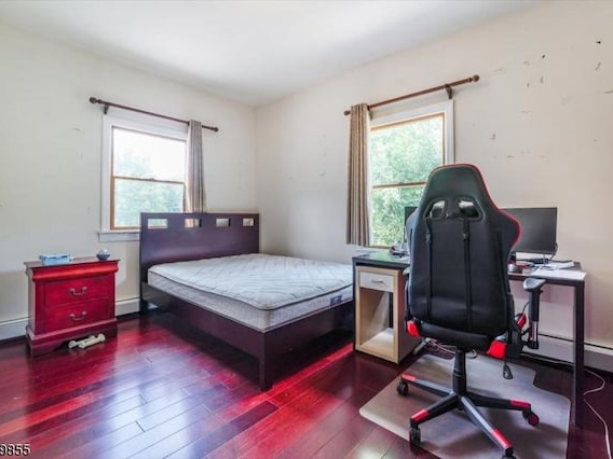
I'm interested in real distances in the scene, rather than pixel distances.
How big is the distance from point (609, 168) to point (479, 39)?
1.37 meters

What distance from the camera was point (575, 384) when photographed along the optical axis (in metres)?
1.49

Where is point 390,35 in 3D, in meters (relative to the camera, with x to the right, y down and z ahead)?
(0.72, -1.67, 2.64)

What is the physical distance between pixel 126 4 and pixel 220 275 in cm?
216

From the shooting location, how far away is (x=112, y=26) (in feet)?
8.53

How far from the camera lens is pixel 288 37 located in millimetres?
2716

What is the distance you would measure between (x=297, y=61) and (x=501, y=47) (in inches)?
71.0

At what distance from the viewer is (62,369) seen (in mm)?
2157

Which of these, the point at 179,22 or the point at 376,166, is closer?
the point at 179,22

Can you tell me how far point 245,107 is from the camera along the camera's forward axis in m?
4.33

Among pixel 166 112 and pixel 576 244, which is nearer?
pixel 576 244

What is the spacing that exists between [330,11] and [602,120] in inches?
79.8

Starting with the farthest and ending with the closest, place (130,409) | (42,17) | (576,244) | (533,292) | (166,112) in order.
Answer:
1. (166,112)
2. (42,17)
3. (576,244)
4. (130,409)
5. (533,292)

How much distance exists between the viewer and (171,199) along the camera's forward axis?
11.9 ft

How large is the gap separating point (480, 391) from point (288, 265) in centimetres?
192

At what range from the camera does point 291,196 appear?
3950 millimetres

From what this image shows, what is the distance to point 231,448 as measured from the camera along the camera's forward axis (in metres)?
1.39

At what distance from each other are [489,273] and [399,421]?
88cm

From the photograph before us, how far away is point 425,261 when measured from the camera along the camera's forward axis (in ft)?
4.79

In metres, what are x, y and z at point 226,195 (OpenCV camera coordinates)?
(-1.04, -0.44, 4.11)

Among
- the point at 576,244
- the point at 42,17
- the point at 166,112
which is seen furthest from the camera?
the point at 166,112

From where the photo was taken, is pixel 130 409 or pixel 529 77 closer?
pixel 130 409

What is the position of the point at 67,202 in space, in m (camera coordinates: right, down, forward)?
(-2.19, -0.25, 2.94)
